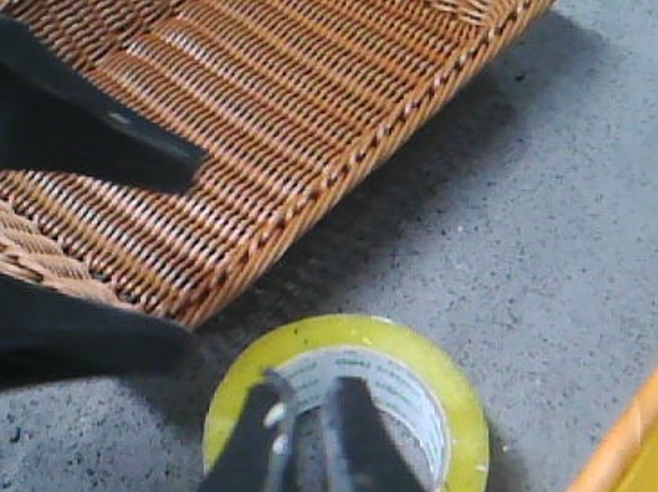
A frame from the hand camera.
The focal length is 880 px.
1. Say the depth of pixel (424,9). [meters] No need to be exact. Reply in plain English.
The z-distance from the camera to pixel (424,9) is 0.54 m.
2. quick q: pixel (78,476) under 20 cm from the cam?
Nope
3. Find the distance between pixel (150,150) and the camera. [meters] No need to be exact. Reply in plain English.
Pixel (150,150) is at a depth of 0.26 m.
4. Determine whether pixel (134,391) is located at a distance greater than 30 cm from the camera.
Yep
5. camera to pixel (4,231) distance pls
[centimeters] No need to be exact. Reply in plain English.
Pixel (4,231) has a depth from the camera of 40 cm.
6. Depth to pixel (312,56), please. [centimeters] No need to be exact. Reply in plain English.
Pixel (312,56) is at a depth of 52 cm.
